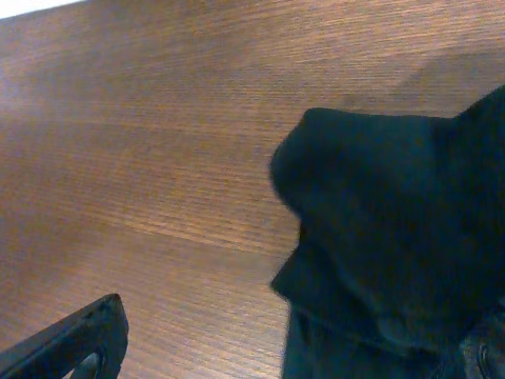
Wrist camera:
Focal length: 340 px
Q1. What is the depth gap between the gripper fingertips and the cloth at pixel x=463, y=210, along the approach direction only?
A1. 33 mm

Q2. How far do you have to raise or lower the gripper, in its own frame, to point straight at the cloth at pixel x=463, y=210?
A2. Up 14 mm

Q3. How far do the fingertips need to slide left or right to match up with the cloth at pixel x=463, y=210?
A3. Right 60 mm

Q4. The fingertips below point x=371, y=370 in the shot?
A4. No

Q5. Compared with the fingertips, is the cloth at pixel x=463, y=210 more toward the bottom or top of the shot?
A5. Top

